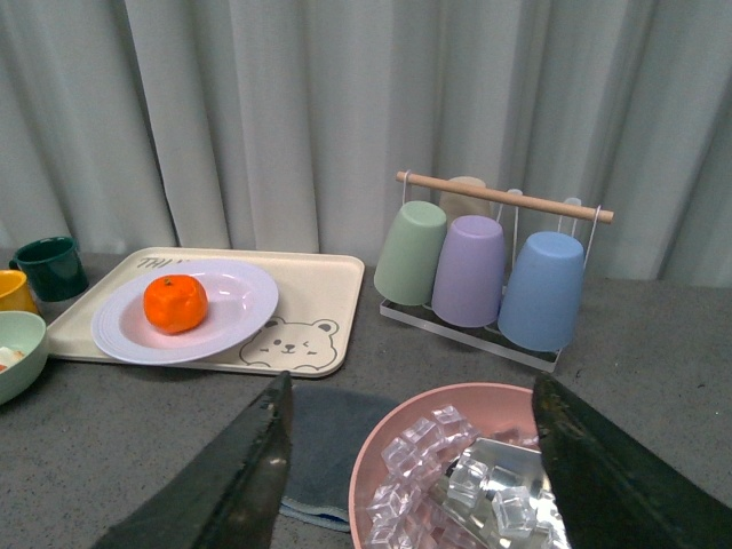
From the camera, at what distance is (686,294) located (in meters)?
0.66

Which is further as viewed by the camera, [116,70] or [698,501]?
[116,70]

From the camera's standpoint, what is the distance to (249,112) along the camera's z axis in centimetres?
60.1

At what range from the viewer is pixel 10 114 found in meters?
0.65

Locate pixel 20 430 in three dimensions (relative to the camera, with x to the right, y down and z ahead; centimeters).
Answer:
(-34.4, 14.9, 44.8)

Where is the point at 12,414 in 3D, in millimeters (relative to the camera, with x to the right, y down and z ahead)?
(-367, 139, 467)

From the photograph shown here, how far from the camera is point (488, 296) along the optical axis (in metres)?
0.48

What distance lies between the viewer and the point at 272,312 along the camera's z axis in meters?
0.57

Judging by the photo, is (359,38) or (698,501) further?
(359,38)

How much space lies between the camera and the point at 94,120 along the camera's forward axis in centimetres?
64.0

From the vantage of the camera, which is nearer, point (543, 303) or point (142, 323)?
point (543, 303)

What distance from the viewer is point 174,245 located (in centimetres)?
76.0

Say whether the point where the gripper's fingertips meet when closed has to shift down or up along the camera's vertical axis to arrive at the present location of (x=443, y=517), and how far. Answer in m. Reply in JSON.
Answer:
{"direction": "down", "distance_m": 0.142}

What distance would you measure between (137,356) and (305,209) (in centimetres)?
32.1

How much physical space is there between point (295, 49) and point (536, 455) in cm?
52.9

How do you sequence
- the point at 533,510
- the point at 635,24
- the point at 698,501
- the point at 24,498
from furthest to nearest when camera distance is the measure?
1. the point at 635,24
2. the point at 24,498
3. the point at 533,510
4. the point at 698,501

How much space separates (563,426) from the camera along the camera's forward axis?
0.09 meters

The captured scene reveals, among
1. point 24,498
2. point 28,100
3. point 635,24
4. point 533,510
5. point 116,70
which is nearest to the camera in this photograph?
point 533,510

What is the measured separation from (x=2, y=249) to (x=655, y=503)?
3.238 feet

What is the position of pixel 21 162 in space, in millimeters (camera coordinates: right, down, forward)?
(-529, -180, 691)

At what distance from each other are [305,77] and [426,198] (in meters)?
0.23

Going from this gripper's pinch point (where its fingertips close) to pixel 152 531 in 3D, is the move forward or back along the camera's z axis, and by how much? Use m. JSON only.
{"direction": "back", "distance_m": 0.043}

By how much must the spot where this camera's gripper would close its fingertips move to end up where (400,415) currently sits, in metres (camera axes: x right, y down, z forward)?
(0.018, 0.078, 0.237)

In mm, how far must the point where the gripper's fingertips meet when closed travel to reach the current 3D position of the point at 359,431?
343

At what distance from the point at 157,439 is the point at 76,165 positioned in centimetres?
50.4

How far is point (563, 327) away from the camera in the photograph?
0.45 meters

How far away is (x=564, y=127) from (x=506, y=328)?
0.32m
